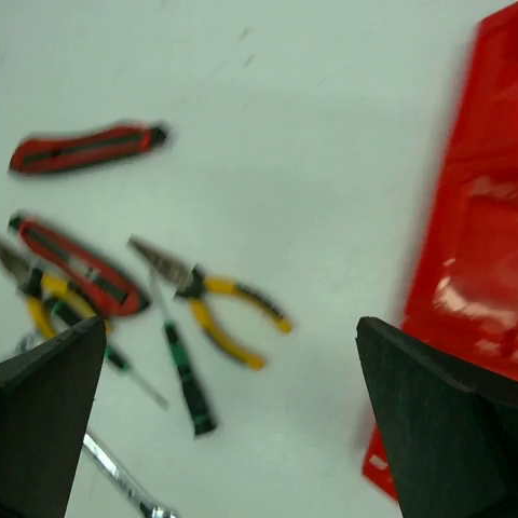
How far do I need to slide sideways to line up with the red-black handle at column 48, row 155?
Answer:
Left by 17.2 cm.
does the gripper need to shift right to line up with the red tray at column 491, row 301
Yes or no?
Answer:
Yes.
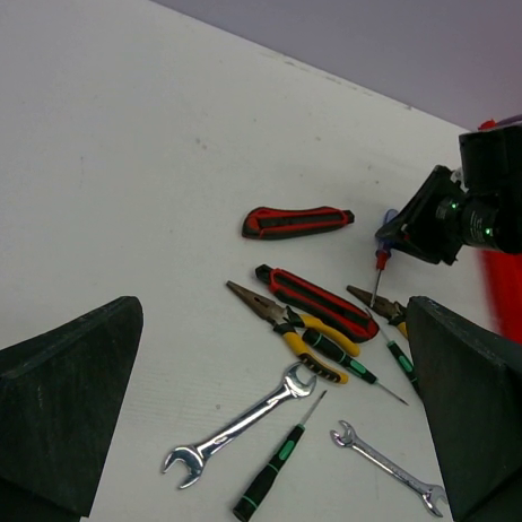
How far do I need to slide sideways to line up with the green screwdriver at column 258, row 490?
Answer:
Left by 2.2 cm.
does the gripper need to shift right to line up with the large wrench at column 194, row 457
Yes or no?
Answer:
No.
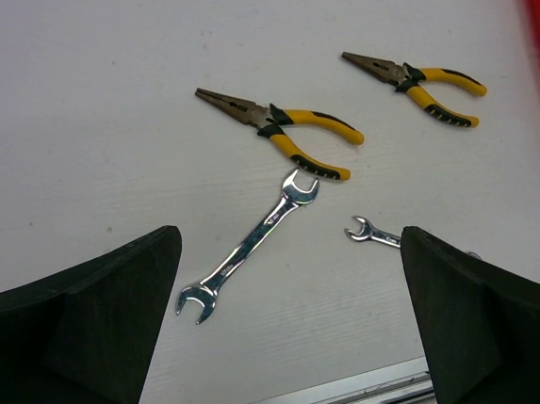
How far do I need to slide sideways to line up with the silver wrench at column 202, row 292?
Answer:
Left by 8.2 cm.
